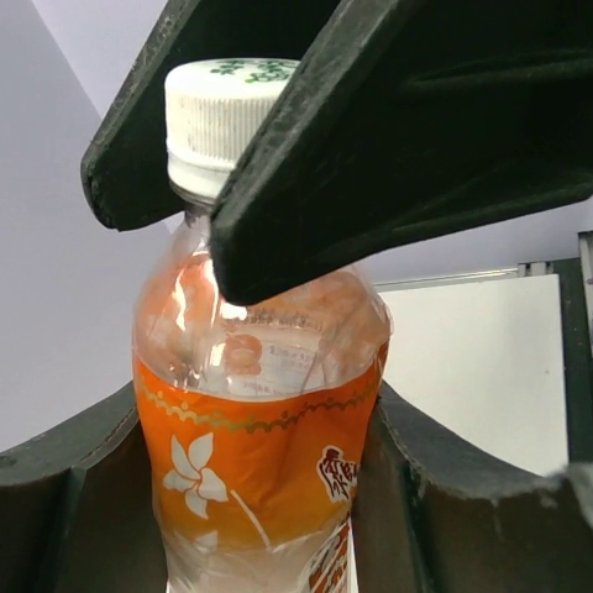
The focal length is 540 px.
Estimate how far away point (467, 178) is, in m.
0.091
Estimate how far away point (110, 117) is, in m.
0.091
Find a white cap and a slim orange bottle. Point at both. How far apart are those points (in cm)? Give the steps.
White cap: at (220, 92), depth ≈ 7.5 cm
Slim orange bottle: at (260, 373), depth ≈ 8.7 cm
Difference across the image ≈ 4.2 cm
Depth difference = 8.7 - 7.5 = 1.2 cm
Distance = √(difference across the image² + depth difference²) = √(4.2² + 1.2²) = 4.4 cm
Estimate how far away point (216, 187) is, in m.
0.080
